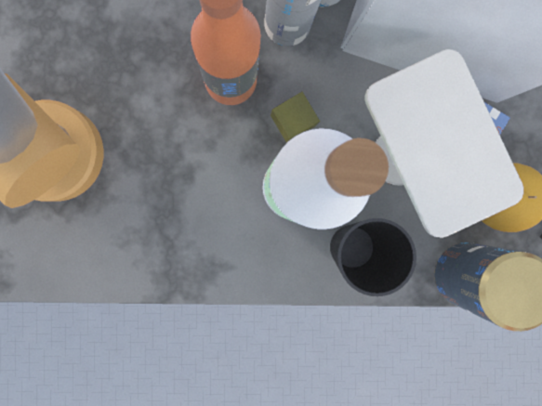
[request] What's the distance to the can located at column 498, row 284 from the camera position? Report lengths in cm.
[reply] 44.2 centimetres
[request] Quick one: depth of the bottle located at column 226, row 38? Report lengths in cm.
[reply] 36.0 centimetres
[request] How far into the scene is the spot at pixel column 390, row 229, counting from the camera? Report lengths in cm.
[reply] 46.7 centimetres
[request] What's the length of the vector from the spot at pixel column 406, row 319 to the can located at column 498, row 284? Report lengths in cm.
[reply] 97.3 centimetres
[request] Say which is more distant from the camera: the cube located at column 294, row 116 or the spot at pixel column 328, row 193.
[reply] the cube located at column 294, row 116
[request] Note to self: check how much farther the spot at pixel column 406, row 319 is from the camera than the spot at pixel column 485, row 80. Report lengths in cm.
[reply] 85.9 centimetres
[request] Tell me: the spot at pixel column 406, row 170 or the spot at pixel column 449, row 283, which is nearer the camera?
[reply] the spot at pixel column 406, row 170
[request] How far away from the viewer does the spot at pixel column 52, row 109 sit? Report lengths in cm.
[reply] 49.2 centimetres
